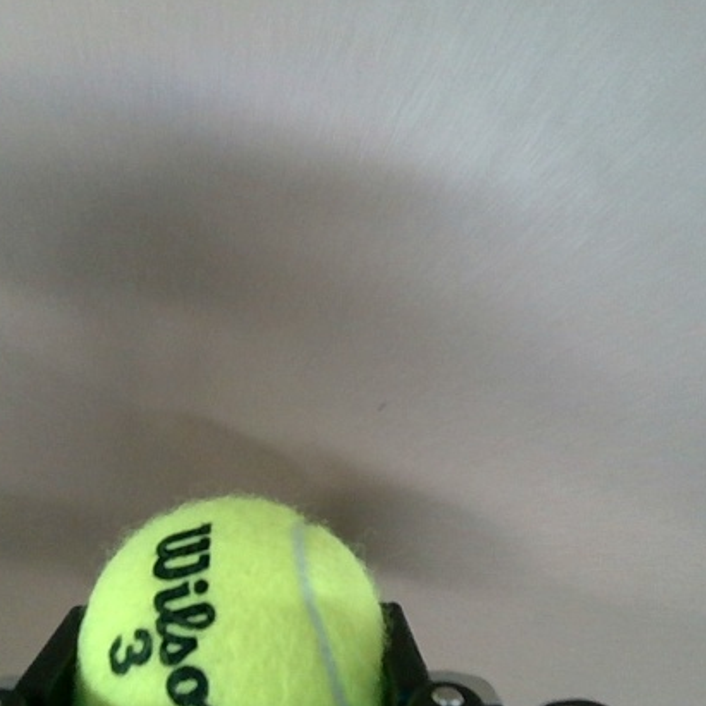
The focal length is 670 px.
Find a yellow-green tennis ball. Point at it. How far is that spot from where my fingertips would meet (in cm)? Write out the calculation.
Where the fingertips would meet: at (236, 636), depth ≈ 16.4 cm
Yellow-green tennis ball: at (232, 632), depth ≈ 11.0 cm
Forward = object depth - fingertip depth = 11.0 - 16.4 = -5.4 cm
Right of the fingertips ≈ 0.3 cm
Down from the fingertips ≈ -2.0 cm
Straight-line distance = √(forward² + right² + down²) = √((-5.4)² + 0.3² + (-2.0)²) = 5.8 cm
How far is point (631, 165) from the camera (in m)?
0.15
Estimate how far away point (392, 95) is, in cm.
15.0
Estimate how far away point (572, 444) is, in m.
0.17
